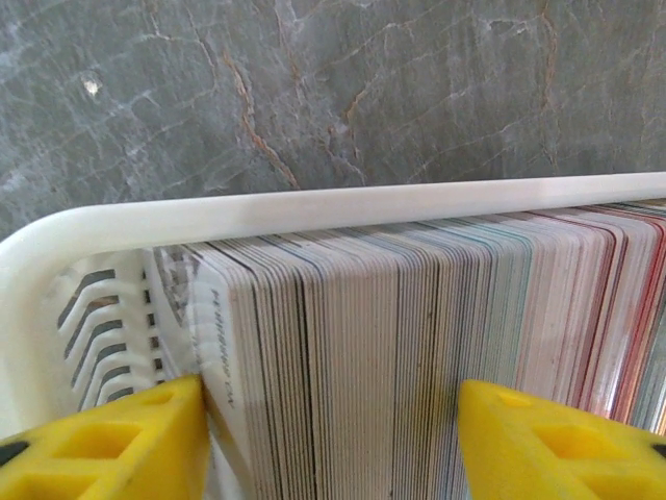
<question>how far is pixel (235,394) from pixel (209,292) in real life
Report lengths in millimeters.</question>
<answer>They're about 18 mm apart.</answer>
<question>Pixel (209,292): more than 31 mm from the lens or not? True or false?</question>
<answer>True</answer>
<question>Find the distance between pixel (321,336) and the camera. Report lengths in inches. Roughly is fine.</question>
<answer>Estimated at 3 in.</answer>
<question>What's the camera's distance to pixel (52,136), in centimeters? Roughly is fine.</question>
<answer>Depth: 9 cm.</answer>
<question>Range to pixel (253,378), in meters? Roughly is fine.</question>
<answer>About 0.07 m.</answer>
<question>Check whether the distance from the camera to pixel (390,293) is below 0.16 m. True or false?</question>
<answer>True</answer>
